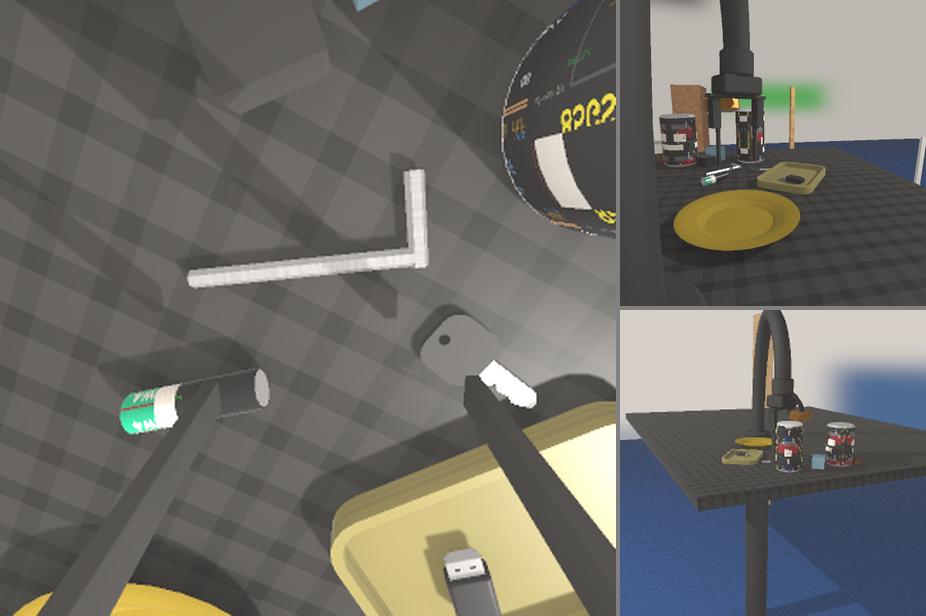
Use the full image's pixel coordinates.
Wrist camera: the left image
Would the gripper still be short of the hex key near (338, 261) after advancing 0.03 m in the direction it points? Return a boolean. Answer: false
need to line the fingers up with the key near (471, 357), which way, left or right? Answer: right
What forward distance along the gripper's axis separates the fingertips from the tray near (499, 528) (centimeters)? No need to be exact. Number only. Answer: 2
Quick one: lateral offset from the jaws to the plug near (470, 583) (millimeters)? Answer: 51 right
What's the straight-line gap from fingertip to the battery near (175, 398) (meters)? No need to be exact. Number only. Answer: 0.06
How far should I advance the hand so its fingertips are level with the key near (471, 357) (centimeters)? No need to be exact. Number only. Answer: 2
